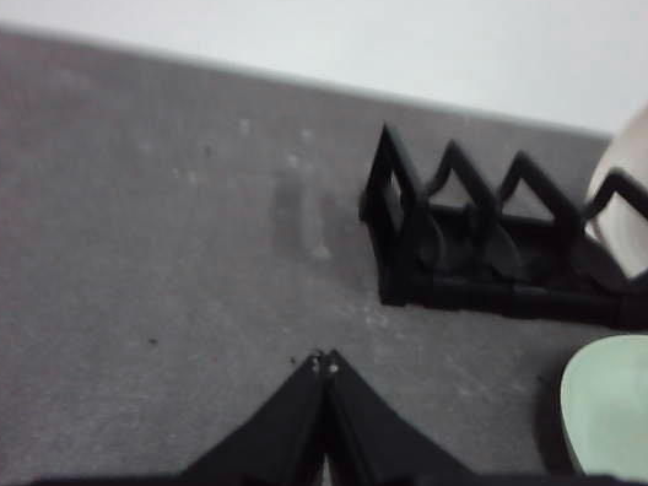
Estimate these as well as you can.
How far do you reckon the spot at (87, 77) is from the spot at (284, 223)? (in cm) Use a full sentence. The real-world distance between the spot at (87, 77) and the spot at (284, 223) is approximately 31.4 cm.
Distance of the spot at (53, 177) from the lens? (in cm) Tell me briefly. The depth at the spot at (53, 177) is 40.5 cm.
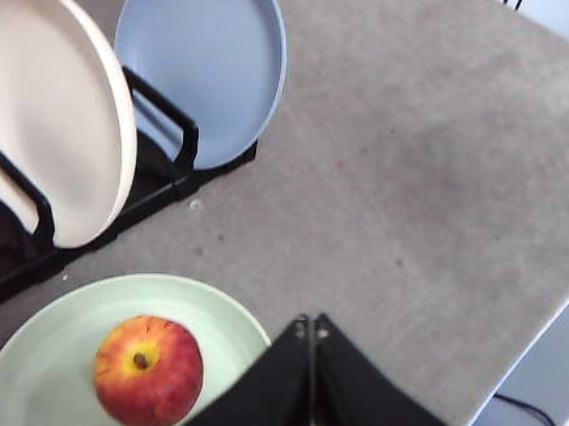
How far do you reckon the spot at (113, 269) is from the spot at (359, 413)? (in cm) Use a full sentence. The real-world distance between the spot at (113, 269) and the spot at (359, 413) is approximately 44.5 cm.
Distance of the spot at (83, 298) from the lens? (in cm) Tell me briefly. The depth at the spot at (83, 298) is 46.1 cm.
